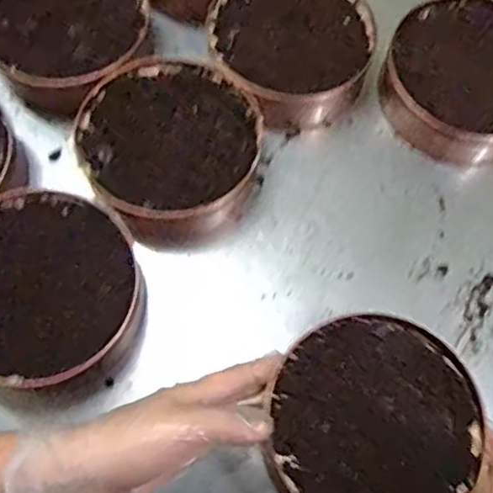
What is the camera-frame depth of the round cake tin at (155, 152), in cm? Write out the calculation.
Edges: (70, 144), (262, 144)
True size across the view ≈ 16.5 cm
Size in the image = 262 − 70 = 192 px
Focal length ≈ 630 px
Distance = focal length × true size / size in the image = 630 × 16.5 / 192 = 54.1 cm
